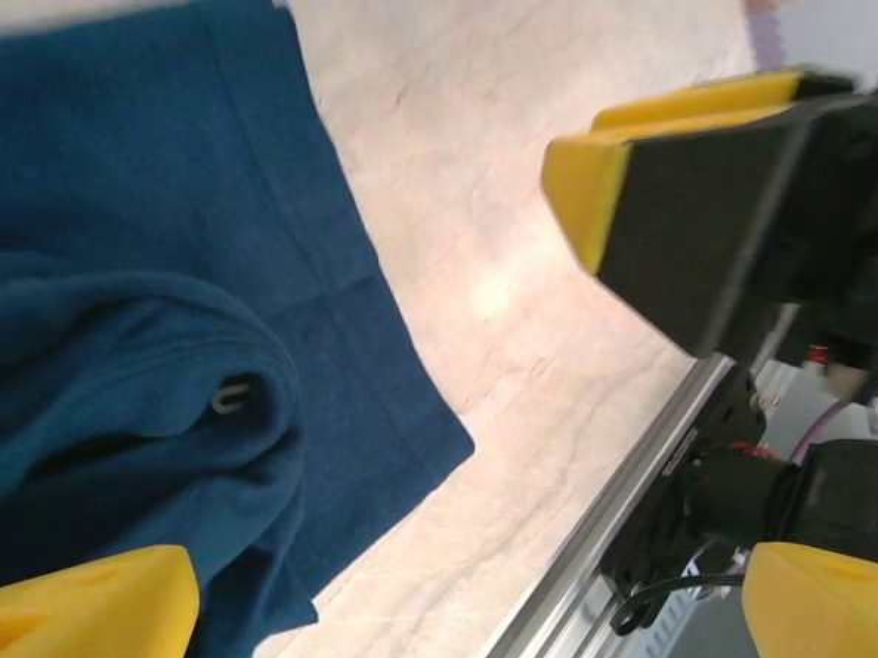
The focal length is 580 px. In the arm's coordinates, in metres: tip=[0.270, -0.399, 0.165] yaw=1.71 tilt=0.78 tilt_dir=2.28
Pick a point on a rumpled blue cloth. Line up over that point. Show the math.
Rumpled blue cloth: pixel (147, 294)
Where the gripper would land: (271, 472)
Offset right in the picture: about -0.028 m
Offset up in the picture: about 0.047 m
Picture right, in the arm's axes = (cos(yaw), sin(yaw)) = (cos(1.71), sin(1.71)) = (-0.139, 0.990)
Picture up, in the arm's axes = (-sin(yaw), cos(yaw)) = (-0.990, -0.139)
Move = offset right * picture right + offset up * picture up = -0.028 * (-0.139, 0.990) + 0.047 * (-0.990, -0.139) = (-0.043, -0.034) m
New position = tip + move = (0.270, -0.399) + (-0.043, -0.034) = (0.227, -0.433) m
Length of the move = sqrt((-0.043)^2 + (-0.034)^2) = 0.055 m
Lined up before moving (within 0.02 m)? 0.055 >= 0.02, so no
